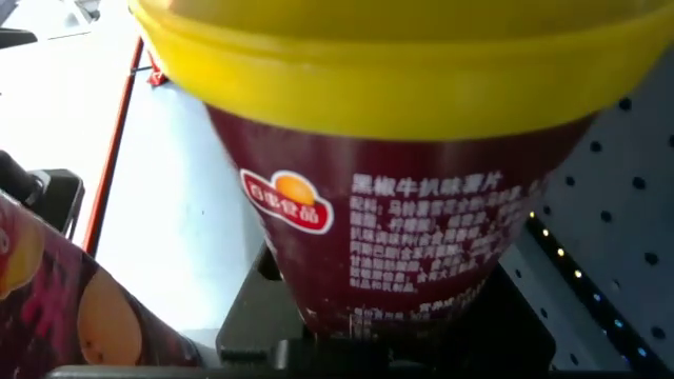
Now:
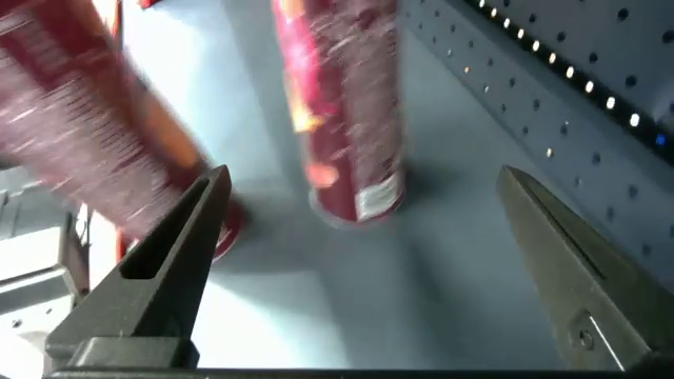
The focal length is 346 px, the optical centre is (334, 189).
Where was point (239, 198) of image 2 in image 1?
[198, 351]
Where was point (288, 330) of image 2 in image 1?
out of view
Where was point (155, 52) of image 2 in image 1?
[153, 138]
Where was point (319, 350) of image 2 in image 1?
out of view
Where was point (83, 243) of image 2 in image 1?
hidden
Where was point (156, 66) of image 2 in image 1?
[150, 156]
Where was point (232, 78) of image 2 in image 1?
[223, 185]
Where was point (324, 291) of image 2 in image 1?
out of view
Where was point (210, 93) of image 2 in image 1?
[196, 200]
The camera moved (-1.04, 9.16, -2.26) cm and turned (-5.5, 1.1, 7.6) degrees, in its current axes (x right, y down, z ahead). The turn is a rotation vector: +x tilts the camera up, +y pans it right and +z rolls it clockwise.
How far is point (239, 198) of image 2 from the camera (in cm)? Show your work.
Same point in image 1: (198, 351)
Lens distortion: small
With the camera's turn undone = (198, 351) rotated by (5.5, -1.1, -7.6) degrees = (216, 329)
Shift in y = 329 - 198 = 131 px
Pixels from centre = 329 - 189 = 140 px
Depth = (focal length * move down - pixels from centre * move ahead) / shift = (346 * 9.16 - 140 * (-2.26)) / 131 = (3169.36 - (-316.4)) / 131 = 3485.76 / 131 = 26.6 cm
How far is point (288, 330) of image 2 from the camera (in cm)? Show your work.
Same point in image 1: out of view, so can't triangulate
Estimated depth: about 20.2 cm
